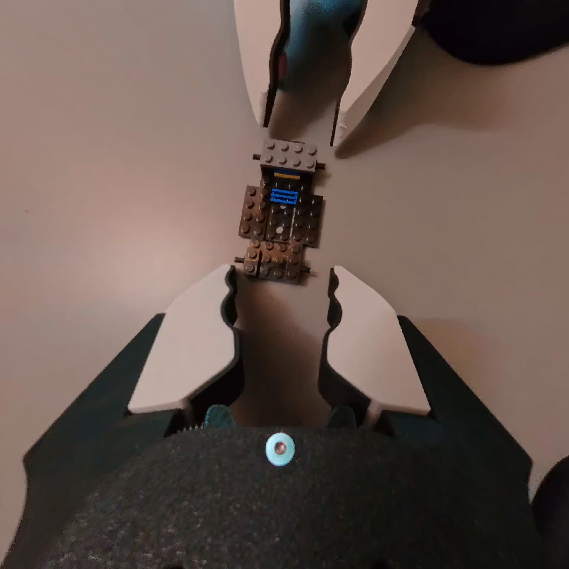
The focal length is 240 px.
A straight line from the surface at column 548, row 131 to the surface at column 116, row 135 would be 0.283 m long.
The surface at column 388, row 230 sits 0.150 m from the camera.
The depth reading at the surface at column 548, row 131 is 0.156 m.
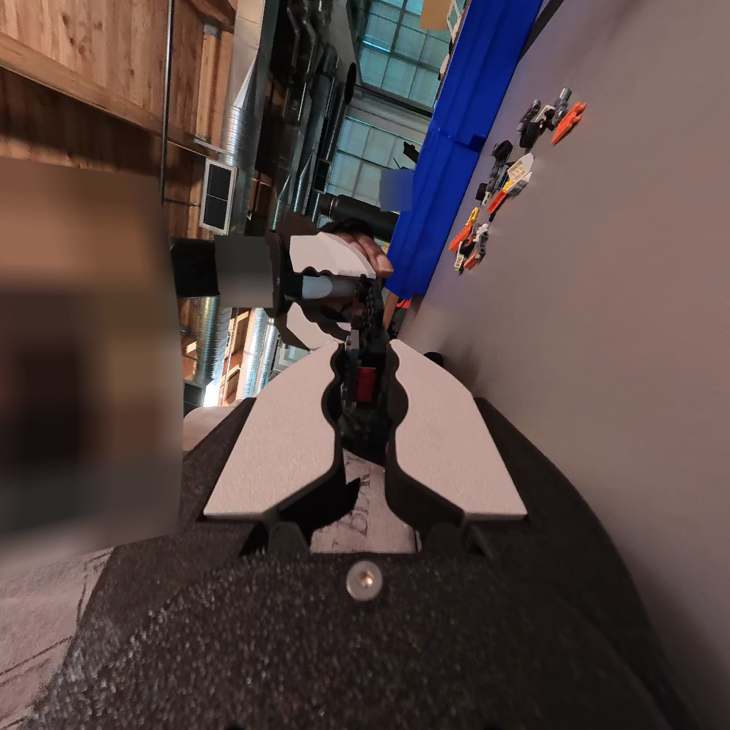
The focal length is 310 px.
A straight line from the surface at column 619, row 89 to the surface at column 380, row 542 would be 0.359 m long.
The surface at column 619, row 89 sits 0.193 m from the camera.
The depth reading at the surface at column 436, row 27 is 2.533 m.
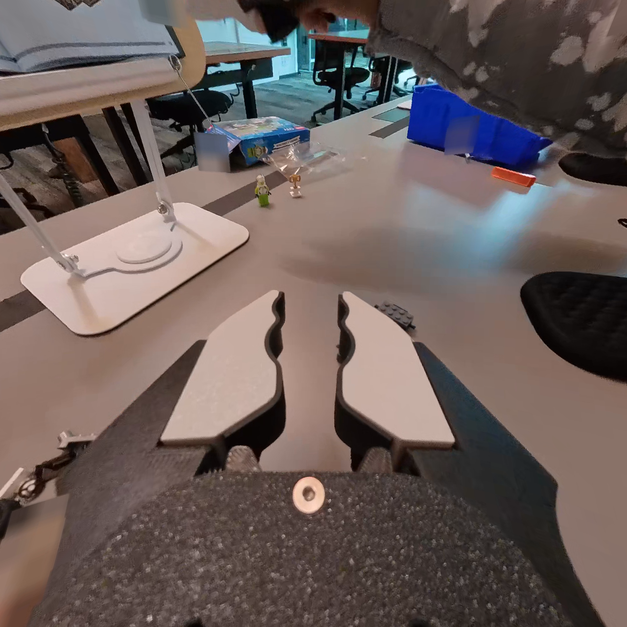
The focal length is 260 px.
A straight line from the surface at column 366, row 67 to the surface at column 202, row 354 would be 5.408 m long.
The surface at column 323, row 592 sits 0.038 m from the camera.
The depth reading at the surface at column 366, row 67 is 3.940 m.
